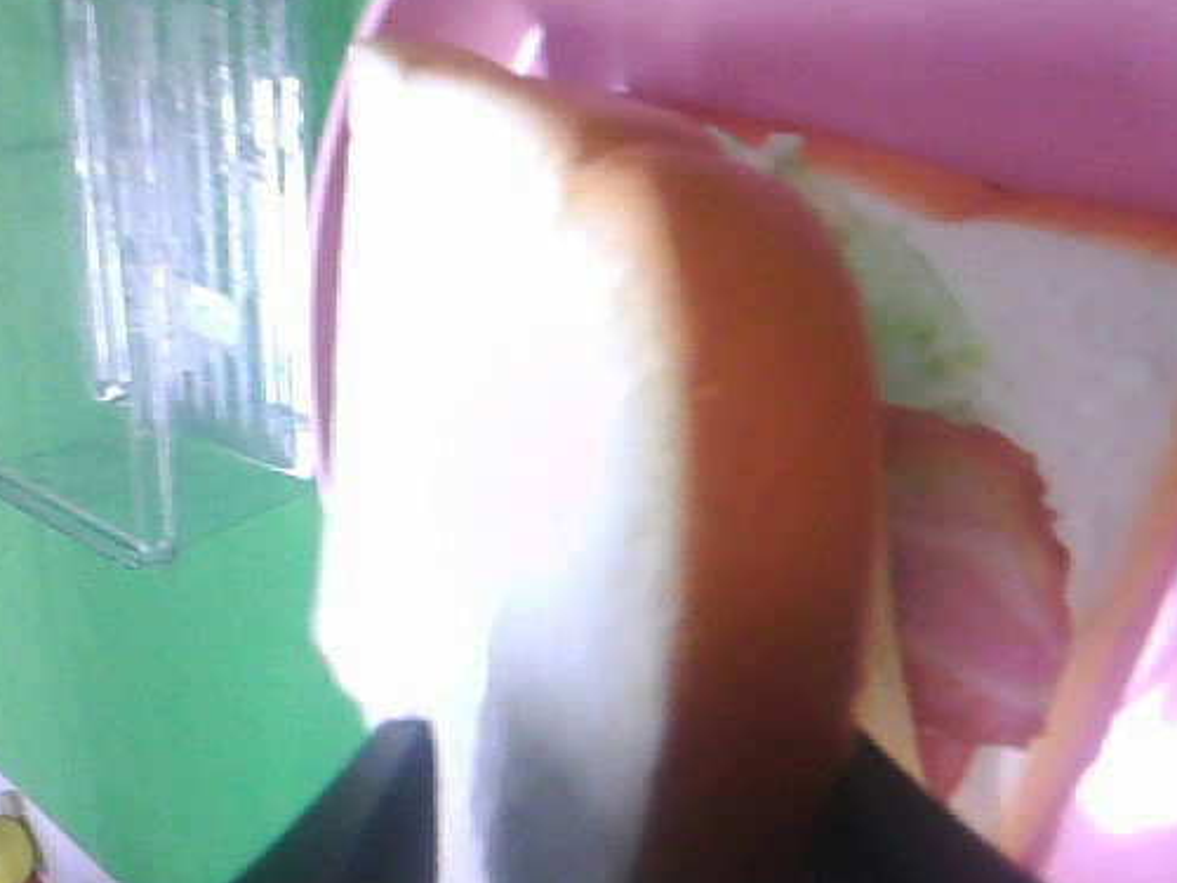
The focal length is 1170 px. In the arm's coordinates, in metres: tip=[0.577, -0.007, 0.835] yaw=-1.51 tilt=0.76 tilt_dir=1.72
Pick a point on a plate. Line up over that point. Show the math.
Plate: pixel (1175, 90)
Spot straight below the gripper: (588, 797)
Gap right in the picture ≈ 0.015 m
Gap up in the picture ≈ 0.064 m
Picture right, in the arm's axes = (cos(yaw), sin(yaw)) = (cos(-1.51), sin(-1.51)) = (0.061, -0.998)
Picture up, in the arm's axes = (-sin(yaw), cos(yaw)) = (0.998, 0.061)
Move = gap right · picture right + gap up · picture up = 0.015 · (0.061, -0.998) + 0.064 · (0.998, 0.061) = (0.065, -0.011) m
Target = tip + move = (0.577, -0.007) + (0.065, -0.011) = (0.642, -0.018) m
Length of the move = √(0.065² + (-0.011)²) = 0.066 m
Lined up before moving (within 0.02 m)? 0.066 ≥ 0.02, so no
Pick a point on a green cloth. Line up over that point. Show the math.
Green cloth: pixel (158, 702)
Spot straight below the gripper: (588, 797)
Gap right in the picture ≈ -0.260 m
Gap up in the picture ≈ -0.151 m, after correcting for the viewing angle (in raw pixels, the point is above the landing spot)
Picture right, in the arm's axes = (cos(yaw), sin(yaw)) = (cos(-1.51), sin(-1.51)) = (0.061, -0.998)
Picture up, in the arm's axes = (-sin(yaw), cos(yaw)) = (0.998, 0.061)
Move = gap right · picture right + gap up · picture up = -0.260 · (0.061, -0.998) + (-0.151) · (0.998, 0.061) = (-0.167, 0.250) m
Target = tip + move = (0.577, -0.007) + (-0.167, 0.250) = (0.410, 0.243) m
Length of the move = √((-0.167)² + 0.250²) = 0.301 m
Lined up before moving (within 0.02 m)? 0.301 ≥ 0.02, so no
